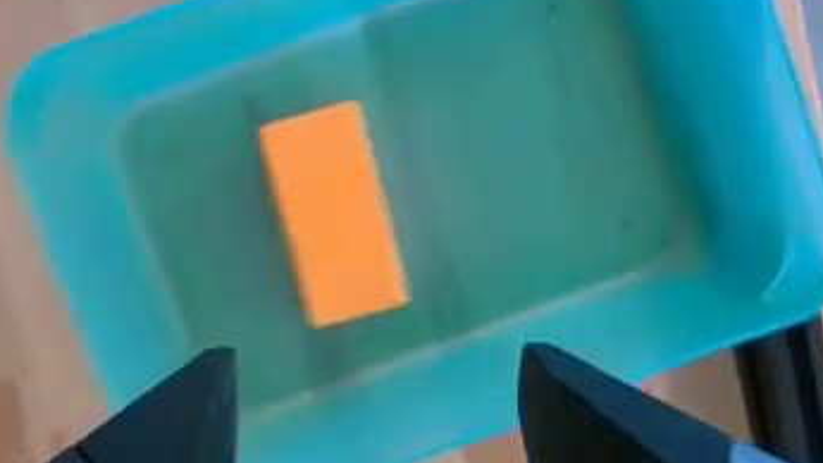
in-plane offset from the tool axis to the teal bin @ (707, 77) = Right 10.1 cm, up 2.4 cm.
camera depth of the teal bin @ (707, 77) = 21.9 cm.
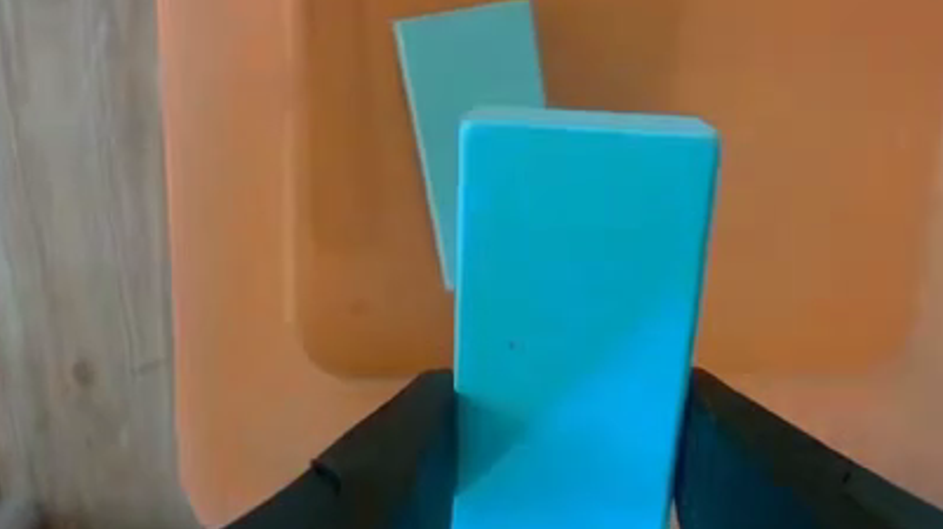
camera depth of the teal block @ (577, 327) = 9.1 cm.
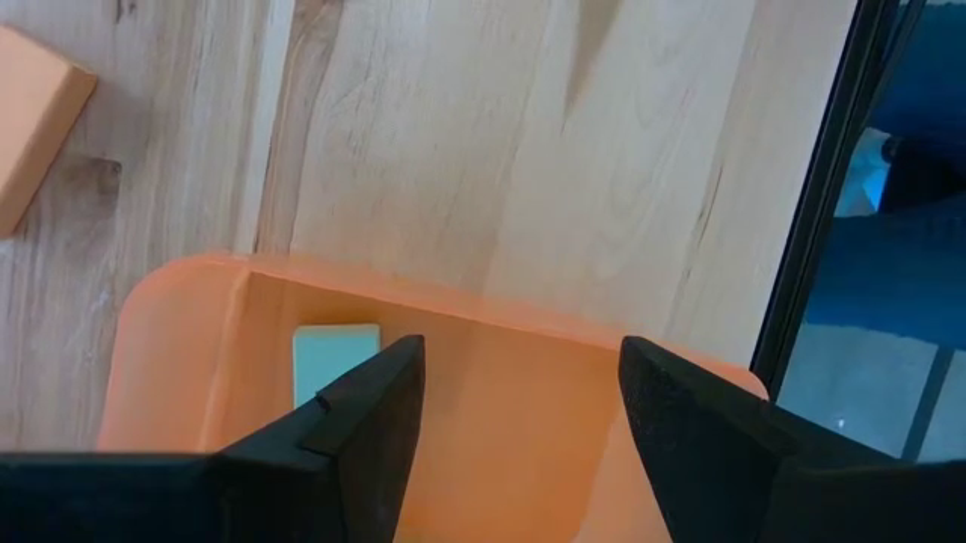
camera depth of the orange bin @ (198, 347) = 17.9 cm.
